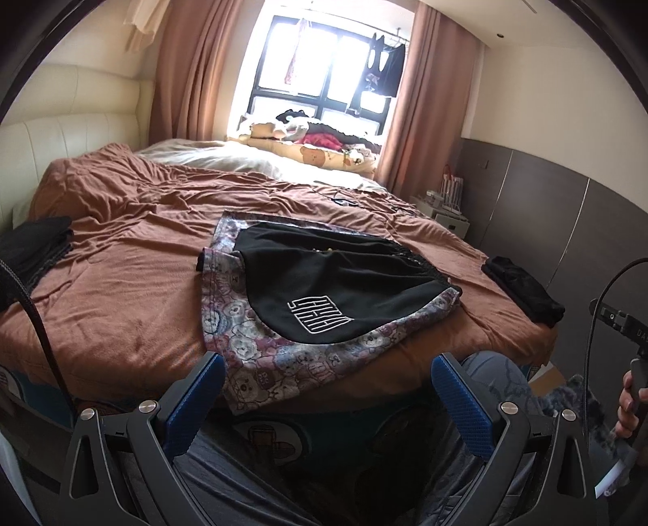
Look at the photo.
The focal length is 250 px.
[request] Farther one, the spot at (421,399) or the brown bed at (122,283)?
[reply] The spot at (421,399).
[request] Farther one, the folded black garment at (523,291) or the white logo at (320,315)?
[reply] The folded black garment.
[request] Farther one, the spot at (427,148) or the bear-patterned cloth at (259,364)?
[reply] The spot at (427,148).
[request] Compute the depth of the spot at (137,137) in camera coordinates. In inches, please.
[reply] About 43.9 in.
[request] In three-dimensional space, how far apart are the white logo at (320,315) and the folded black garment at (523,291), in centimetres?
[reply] About 62.7 cm.
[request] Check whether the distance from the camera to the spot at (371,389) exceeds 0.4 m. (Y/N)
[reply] N.
